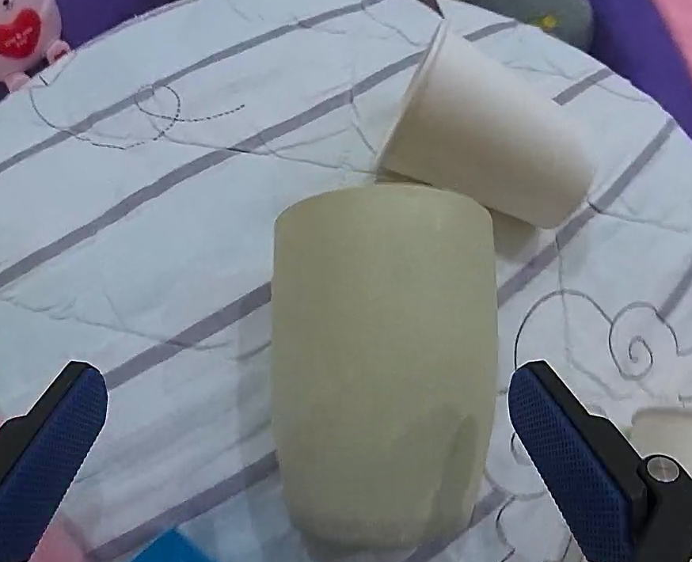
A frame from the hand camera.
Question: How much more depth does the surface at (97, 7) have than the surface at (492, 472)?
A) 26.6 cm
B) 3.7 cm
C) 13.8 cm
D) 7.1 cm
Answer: A)

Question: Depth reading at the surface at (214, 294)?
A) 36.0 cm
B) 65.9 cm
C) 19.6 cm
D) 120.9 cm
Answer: C)

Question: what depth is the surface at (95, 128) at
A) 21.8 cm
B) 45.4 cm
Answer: A)

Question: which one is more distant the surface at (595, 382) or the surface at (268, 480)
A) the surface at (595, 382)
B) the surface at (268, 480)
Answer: A)

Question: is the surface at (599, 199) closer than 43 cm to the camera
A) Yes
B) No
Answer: A)

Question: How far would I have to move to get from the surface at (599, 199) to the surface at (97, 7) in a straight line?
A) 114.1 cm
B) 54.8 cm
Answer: B)

